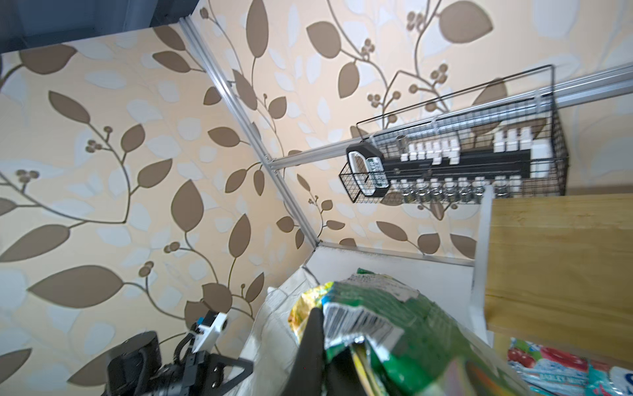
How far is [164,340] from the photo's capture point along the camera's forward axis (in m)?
0.66

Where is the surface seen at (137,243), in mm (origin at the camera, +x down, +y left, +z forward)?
(136, 529, 627)

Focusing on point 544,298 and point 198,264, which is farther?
point 198,264

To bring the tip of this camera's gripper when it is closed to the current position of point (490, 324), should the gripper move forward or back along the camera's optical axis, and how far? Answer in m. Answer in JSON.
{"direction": "forward", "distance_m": 0.134}

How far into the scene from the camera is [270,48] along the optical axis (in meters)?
0.63

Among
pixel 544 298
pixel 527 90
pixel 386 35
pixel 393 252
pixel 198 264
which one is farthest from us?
pixel 393 252

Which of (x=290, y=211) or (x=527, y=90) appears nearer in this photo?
(x=527, y=90)

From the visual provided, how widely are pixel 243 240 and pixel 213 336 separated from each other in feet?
1.43

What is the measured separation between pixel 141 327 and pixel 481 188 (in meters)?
0.89

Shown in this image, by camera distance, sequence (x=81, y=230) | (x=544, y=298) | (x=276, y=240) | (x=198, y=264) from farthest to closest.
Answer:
(x=276, y=240), (x=198, y=264), (x=81, y=230), (x=544, y=298)

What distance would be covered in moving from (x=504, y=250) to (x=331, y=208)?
2.129 feet

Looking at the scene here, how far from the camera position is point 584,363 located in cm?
27.0

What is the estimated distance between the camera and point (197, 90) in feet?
2.50

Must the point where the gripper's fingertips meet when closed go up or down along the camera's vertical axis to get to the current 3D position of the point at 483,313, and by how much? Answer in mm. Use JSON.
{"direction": "down", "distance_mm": 62}

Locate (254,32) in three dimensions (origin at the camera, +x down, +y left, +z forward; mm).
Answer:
(-427, 201, 633)

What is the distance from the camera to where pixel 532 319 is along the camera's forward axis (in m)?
0.21

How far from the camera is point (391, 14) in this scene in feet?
1.44

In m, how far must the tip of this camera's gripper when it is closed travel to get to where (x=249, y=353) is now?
0.45

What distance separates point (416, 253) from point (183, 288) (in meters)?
0.78

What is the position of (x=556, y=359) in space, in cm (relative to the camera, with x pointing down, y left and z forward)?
(20.1, -29.7, 28.3)

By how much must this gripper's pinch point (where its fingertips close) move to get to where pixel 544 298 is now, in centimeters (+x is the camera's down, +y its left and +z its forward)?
(4.9, -22.3, 12.9)

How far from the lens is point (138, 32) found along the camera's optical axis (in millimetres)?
651

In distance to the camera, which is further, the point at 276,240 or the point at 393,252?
the point at 276,240

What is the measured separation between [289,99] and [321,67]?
0.534 ft

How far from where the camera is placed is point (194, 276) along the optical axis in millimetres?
727

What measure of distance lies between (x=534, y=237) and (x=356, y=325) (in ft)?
1.05

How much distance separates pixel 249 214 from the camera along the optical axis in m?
0.88
